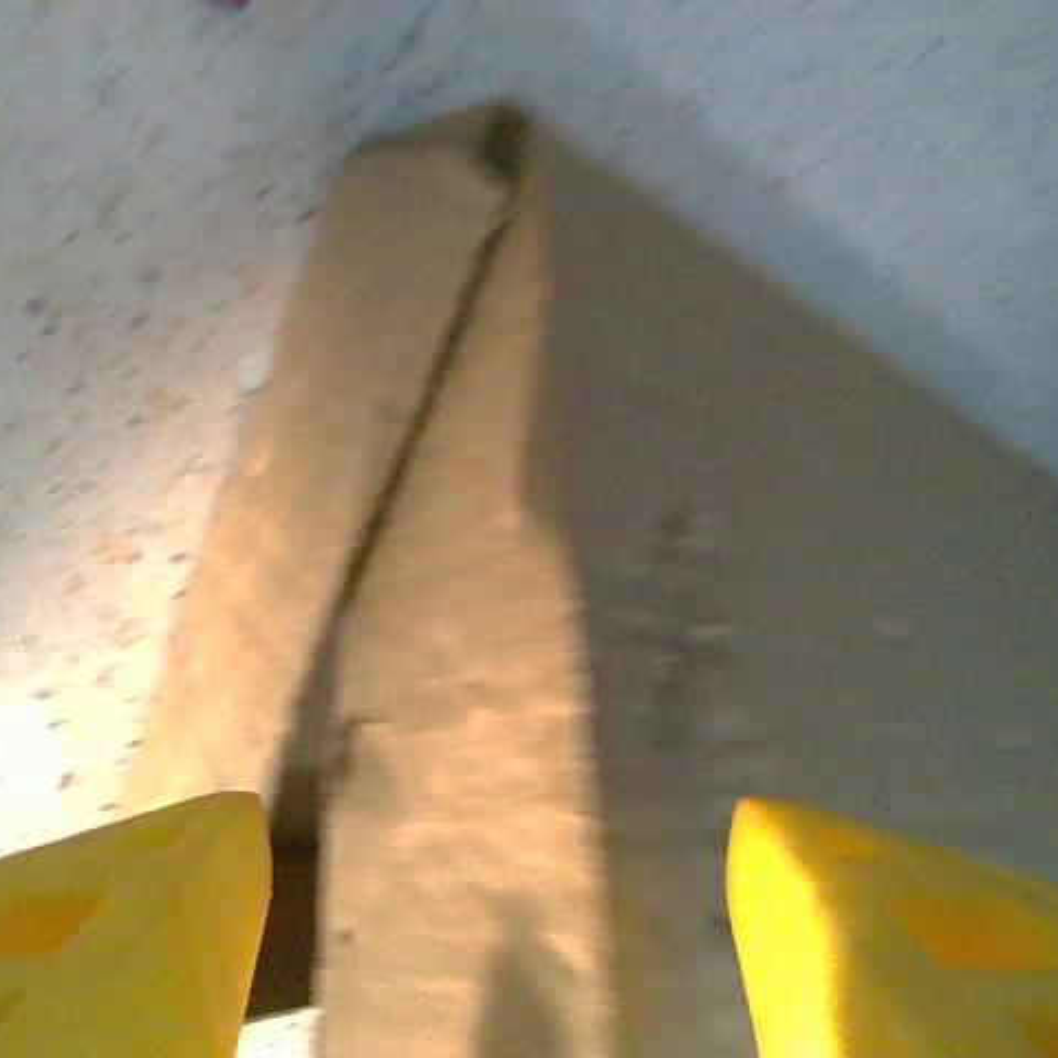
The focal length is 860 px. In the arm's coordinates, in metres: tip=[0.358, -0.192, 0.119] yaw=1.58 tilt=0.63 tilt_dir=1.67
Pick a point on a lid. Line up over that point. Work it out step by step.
Lid: pixel (508, 730)
Where the gripper would land: (189, 521)
Gap right in the image ≈ 0.017 m
Gap up in the image ≈ -0.006 m
Image right, in the arm's axes = (cos(yaw), sin(yaw)) = (cos(1.58), sin(1.58)) = (-0.009, 1.000)
Image up, in the arm's axes = (-sin(yaw), cos(yaw)) = (-1.000, -0.009)
Move = gap right × image right + gap up × image up = 0.017 × (-0.009, 1.000) + (-0.006) × (-1.000, -0.009) = (0.006, 0.017) m
New position = tip + move = (0.358, -0.192) + (0.006, 0.017) = (0.364, -0.175) m
Distance to move = √(0.006² + 0.017²) = 0.018 m
Lined up before moving (within 0.02 m)? 0.018 < 0.02, so yes
